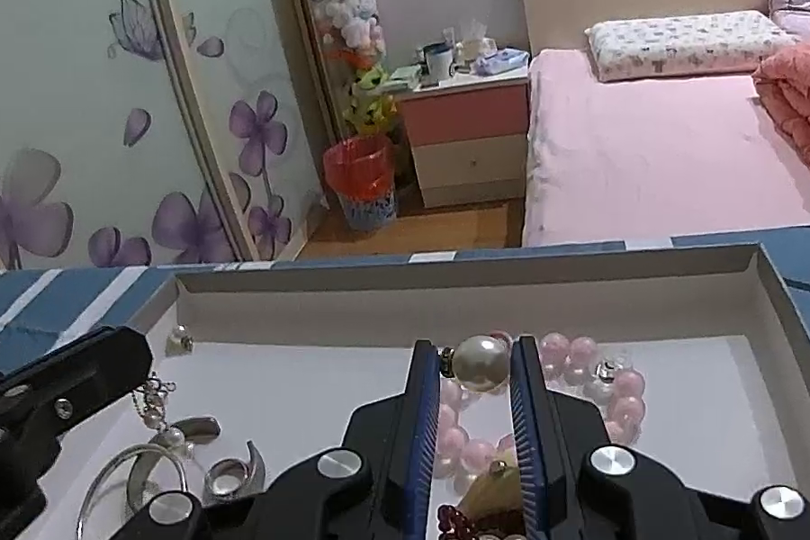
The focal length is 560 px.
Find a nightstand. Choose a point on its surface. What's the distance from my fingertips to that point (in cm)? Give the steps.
Where the fingertips would meet: at (480, 369), depth ≈ 12.9 cm
Nightstand: at (463, 121), depth ≈ 187.5 cm
Forward = object depth - fingertip depth = 187.5 - 12.9 = 174.6 cm
Right of the fingertips ≈ -4.1 cm
Down from the fingertips ≈ -35.9 cm
Total distance = √(forward² + right² + down²) = √(174.6² + (-4.1)² + (-35.9)²) = 178.3 cm
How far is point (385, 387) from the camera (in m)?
0.241
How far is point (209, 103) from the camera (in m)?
1.467
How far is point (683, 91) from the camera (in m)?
1.432
